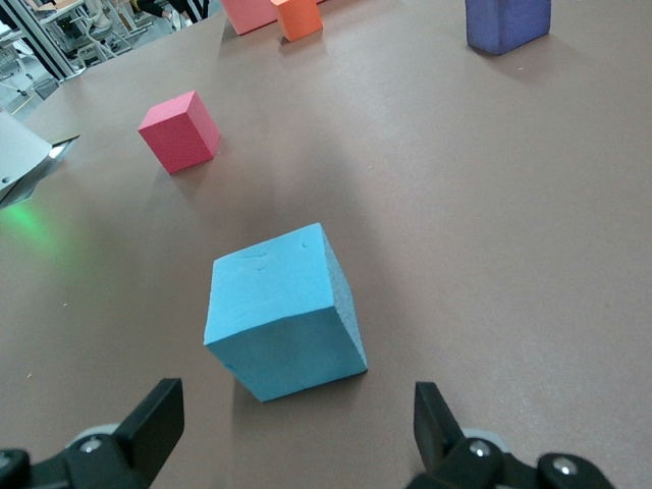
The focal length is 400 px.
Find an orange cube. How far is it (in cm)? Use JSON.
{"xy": [300, 19], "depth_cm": 65.1}
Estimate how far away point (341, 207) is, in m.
0.311
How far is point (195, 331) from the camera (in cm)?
26.8
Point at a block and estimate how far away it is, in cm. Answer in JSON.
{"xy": [281, 323], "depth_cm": 17.5}
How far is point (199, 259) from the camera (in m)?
0.324
